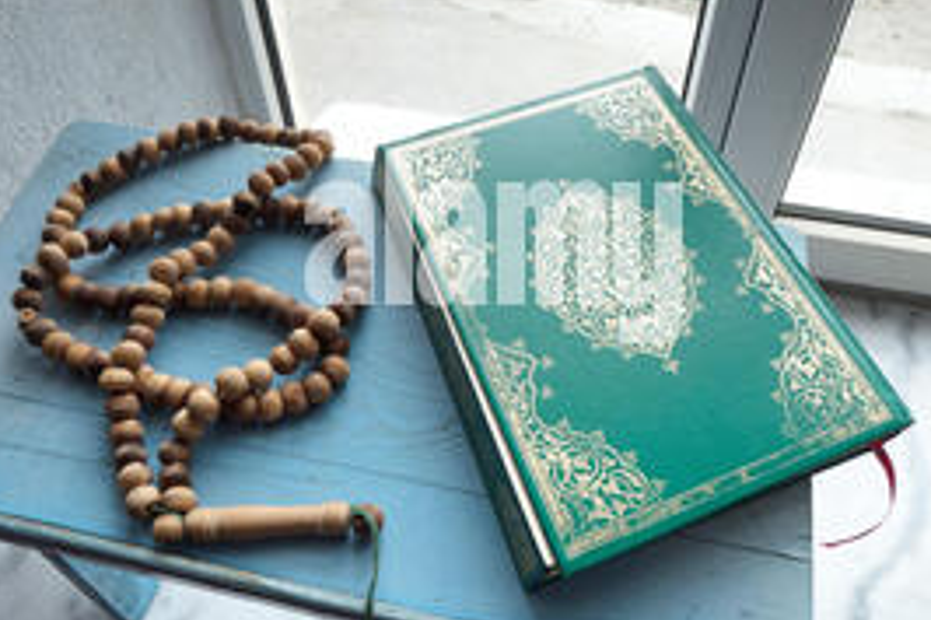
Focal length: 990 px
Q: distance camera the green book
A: 18.8 inches
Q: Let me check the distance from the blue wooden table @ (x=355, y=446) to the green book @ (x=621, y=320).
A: 5.5 inches
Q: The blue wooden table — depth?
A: 18.4 inches
